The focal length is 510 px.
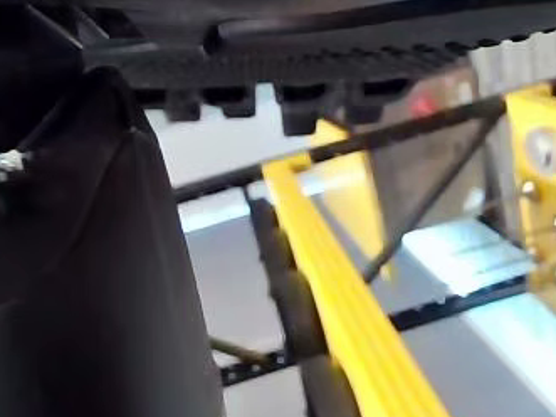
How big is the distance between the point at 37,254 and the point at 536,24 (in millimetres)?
75

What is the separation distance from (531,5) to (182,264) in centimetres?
6.2

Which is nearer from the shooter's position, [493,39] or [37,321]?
[37,321]

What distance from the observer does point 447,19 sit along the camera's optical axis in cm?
7.1

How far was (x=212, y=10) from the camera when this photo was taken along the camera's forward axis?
0.06 metres

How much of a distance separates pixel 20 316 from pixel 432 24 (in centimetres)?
6.4

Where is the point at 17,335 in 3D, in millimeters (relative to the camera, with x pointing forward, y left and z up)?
(54, 29, -14)

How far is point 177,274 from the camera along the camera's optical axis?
0.08 m

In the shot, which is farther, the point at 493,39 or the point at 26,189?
the point at 493,39

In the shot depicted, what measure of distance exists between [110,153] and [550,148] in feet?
2.99

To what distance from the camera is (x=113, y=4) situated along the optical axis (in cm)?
5.9

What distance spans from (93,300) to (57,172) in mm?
16

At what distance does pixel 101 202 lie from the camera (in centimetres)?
6.1

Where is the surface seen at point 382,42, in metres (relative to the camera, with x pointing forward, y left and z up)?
(0.075, -0.015, 0.024)

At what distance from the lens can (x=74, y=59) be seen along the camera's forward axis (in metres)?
0.06

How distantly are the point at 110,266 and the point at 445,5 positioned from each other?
56mm

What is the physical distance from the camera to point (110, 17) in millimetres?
63

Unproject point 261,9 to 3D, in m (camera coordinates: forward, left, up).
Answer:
(0.061, 0.002, 0.024)

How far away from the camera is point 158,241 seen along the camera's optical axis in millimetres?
74

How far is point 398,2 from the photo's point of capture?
6.7cm

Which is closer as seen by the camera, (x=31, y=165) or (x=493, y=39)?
(x=31, y=165)
